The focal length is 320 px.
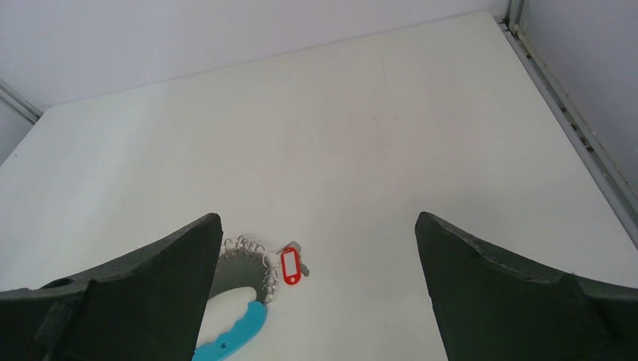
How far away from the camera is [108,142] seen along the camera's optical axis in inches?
26.31

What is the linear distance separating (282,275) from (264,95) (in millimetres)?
377

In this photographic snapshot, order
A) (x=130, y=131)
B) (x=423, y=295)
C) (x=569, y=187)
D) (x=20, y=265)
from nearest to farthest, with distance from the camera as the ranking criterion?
(x=423, y=295) < (x=569, y=187) < (x=20, y=265) < (x=130, y=131)

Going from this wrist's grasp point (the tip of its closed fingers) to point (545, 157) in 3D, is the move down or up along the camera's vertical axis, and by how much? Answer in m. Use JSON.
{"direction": "up", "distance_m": 0.047}

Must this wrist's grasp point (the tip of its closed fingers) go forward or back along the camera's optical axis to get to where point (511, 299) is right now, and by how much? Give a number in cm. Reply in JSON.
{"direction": "back", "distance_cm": 7.4}

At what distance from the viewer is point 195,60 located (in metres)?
0.733

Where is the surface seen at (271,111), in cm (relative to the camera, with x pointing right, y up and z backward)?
(-9.4, 12.8, -60.0)

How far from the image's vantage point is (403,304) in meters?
0.349

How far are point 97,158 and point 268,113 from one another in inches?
14.37

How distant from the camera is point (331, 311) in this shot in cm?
36.2

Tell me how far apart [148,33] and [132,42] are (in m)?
0.050

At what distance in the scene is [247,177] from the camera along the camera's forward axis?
0.516 meters

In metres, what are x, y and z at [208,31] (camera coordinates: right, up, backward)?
(-0.241, 0.315, -0.680)

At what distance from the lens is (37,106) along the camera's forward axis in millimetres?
841

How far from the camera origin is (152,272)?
87 millimetres

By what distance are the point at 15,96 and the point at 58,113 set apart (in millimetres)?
133

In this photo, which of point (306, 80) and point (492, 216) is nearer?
point (492, 216)

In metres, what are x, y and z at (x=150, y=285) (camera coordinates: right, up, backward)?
(-0.046, -0.028, -0.086)

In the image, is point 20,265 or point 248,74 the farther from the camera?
point 248,74

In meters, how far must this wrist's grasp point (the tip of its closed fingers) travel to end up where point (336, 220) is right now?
0.283

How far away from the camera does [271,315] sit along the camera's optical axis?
0.375 m

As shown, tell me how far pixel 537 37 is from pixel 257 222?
22.19 inches

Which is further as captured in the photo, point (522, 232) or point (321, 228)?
point (321, 228)

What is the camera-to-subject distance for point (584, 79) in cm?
45.5

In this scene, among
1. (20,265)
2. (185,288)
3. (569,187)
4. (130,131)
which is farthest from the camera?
(130,131)

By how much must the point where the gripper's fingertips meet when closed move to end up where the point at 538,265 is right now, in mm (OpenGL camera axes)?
(62, -7, 60)

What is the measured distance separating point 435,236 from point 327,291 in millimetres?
274
